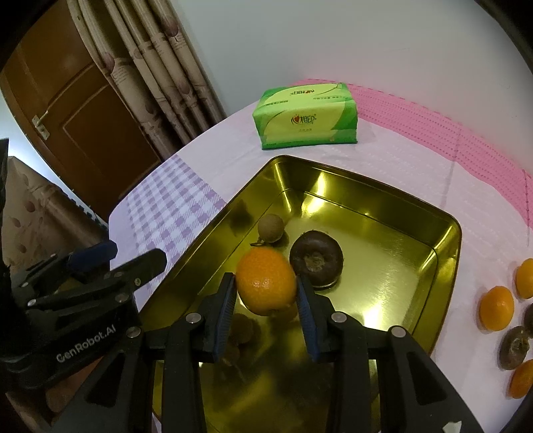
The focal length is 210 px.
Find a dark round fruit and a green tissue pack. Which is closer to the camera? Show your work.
Dark round fruit: at (315, 256), depth: about 14.1 cm
Green tissue pack: at (313, 113), depth: about 21.5 cm
Compare the depths: 14.1 < 21.5
Closer: dark round fruit
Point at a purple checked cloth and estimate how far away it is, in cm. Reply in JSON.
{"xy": [171, 206], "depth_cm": 27.1}
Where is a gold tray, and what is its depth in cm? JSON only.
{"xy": [400, 244], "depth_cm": 15.0}
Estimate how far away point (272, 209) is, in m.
0.209
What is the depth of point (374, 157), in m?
0.216
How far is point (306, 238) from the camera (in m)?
0.145
